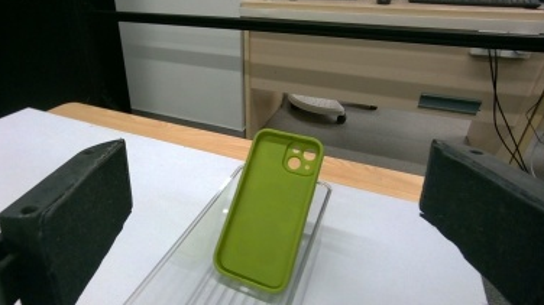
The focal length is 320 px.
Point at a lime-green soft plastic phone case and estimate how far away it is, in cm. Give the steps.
Position in the image: (256, 250)
Edge pixels: (247, 284), (289, 133)
Size in the image = sqrt((289 - 247)**2 + (284 - 133)**2) = 157 px
Actual size ~ 15.2 cm
Depth = focal length * actual size / size in the image = 320 * 15.2 / 157 = 31.0 cm
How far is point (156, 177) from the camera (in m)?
0.448
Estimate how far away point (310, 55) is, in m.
1.423
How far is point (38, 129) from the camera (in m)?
0.584
